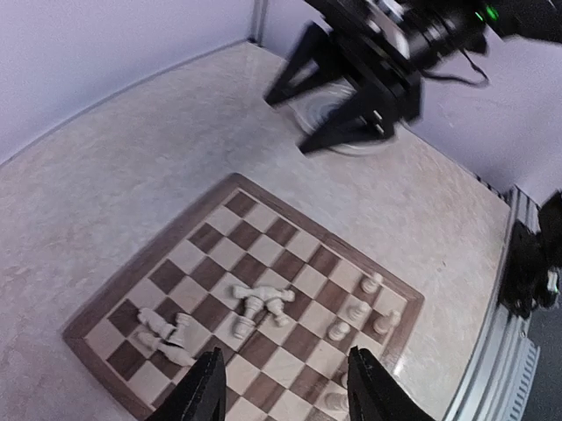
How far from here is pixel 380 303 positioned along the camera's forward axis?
0.322 m

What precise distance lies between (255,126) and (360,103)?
308 mm

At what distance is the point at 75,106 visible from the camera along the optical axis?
1.507 ft

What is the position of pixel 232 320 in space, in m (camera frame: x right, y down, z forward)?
(-0.048, 0.106, 0.285)

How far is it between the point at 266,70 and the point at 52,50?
0.425m

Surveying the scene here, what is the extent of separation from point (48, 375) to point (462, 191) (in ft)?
2.183

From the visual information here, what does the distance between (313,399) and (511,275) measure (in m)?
0.369

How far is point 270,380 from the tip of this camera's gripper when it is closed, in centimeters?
19.5

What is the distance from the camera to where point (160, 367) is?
24.5cm

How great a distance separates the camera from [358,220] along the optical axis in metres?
0.416

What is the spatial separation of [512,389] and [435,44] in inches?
16.94

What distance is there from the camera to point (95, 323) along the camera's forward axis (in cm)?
25.5

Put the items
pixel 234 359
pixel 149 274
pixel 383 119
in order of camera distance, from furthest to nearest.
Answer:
pixel 149 274, pixel 234 359, pixel 383 119

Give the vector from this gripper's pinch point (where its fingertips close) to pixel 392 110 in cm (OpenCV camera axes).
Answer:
(8.1, -12.6, 11.9)

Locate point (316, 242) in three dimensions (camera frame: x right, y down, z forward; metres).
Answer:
(0.039, 0.036, 0.353)

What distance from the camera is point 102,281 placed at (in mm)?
304

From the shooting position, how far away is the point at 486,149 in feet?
1.830

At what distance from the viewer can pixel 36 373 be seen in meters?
0.225

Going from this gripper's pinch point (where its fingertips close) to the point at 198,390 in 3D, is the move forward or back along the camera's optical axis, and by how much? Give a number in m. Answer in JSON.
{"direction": "back", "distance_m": 0.024}

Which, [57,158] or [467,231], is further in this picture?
[467,231]

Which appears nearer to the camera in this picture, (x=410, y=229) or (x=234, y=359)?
(x=234, y=359)

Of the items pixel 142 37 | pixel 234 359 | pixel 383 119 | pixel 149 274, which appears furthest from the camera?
pixel 142 37

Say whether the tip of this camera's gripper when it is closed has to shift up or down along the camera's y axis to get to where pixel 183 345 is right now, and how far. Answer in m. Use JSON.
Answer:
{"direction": "down", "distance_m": 0.074}

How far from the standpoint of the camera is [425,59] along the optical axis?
0.215 m

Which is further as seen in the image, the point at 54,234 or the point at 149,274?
the point at 54,234

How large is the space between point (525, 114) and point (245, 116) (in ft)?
1.778

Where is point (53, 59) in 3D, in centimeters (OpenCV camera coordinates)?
(-37.1, -24.6, 36.4)
